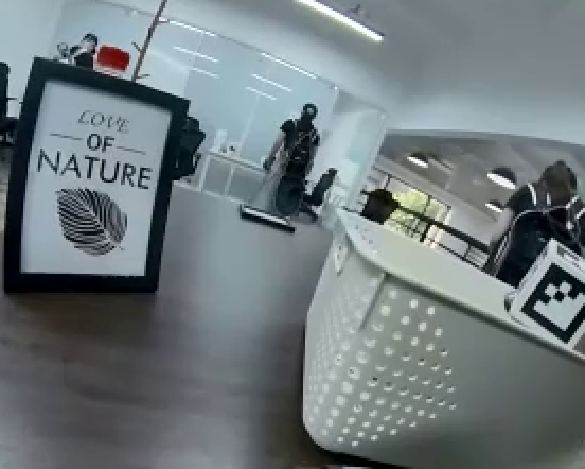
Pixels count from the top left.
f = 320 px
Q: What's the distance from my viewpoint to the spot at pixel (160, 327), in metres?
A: Depth: 0.28 m.
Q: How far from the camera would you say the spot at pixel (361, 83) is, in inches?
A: Around 182 in.
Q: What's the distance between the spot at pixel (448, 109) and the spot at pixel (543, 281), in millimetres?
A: I'd say 4473 mm.
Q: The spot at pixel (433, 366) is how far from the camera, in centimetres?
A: Depth: 17 cm.
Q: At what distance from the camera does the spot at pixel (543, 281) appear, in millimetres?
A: Roughly 227 mm from the viewpoint.
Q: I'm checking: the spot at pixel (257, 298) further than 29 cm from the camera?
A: yes
